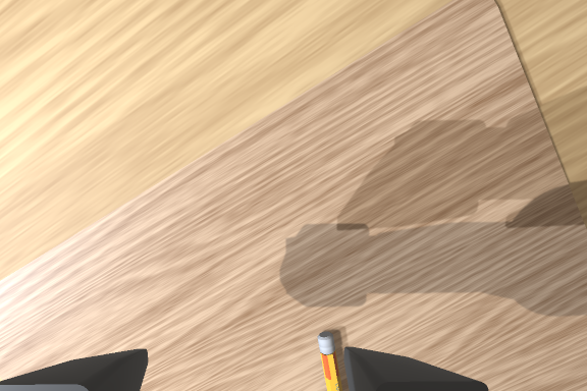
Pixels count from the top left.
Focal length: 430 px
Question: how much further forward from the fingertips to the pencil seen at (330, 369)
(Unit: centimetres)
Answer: Still 5.8 cm.

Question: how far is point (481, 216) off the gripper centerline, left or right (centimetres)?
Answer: For point (481, 216): 10.5 cm to the right.

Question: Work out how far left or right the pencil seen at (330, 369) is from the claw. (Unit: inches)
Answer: For the pencil seen at (330, 369): 1.5 in to the right.

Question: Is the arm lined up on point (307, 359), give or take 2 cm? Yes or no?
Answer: no

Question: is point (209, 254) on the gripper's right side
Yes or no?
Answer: no

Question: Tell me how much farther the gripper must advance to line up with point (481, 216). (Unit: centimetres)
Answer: Approx. 6.5 cm.

